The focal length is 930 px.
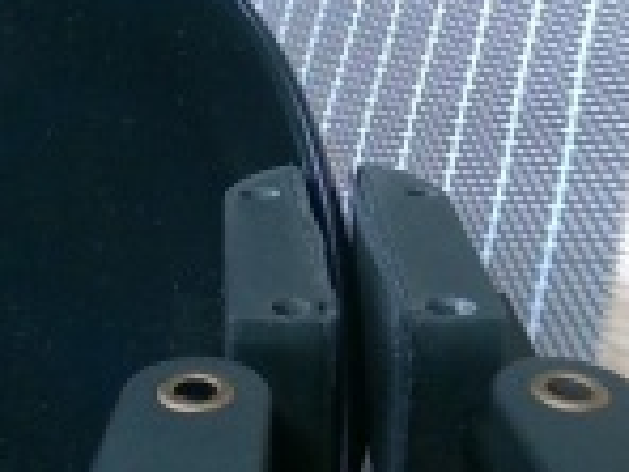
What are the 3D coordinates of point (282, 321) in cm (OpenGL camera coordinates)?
(-0.3, -0.7, -7.6)

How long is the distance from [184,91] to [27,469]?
72 mm

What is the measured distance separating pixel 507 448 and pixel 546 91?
0.421 ft

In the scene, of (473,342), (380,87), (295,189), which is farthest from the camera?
(380,87)

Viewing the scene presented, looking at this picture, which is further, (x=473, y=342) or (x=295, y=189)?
(x=295, y=189)

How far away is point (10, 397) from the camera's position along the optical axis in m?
0.171

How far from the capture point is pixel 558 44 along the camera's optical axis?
0.188 meters

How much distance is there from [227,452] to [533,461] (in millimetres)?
21

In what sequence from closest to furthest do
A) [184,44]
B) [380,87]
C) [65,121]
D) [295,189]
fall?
1. [295,189]
2. [184,44]
3. [65,121]
4. [380,87]

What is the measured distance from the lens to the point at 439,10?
213 mm

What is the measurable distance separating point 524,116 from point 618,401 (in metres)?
0.122

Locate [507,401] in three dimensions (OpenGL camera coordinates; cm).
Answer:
(1.4, -1.2, -7.1)

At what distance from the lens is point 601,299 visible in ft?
0.531

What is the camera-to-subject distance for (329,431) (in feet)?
0.255

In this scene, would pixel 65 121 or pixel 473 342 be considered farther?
pixel 65 121

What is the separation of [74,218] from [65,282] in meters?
0.013

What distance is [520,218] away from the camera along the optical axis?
0.583ft

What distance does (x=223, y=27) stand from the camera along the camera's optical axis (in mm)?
142

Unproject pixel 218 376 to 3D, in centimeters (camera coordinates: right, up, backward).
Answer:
(-0.7, -1.1, -7.1)

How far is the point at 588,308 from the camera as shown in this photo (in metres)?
0.162

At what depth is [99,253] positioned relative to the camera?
169 mm

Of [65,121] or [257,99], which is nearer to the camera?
[257,99]
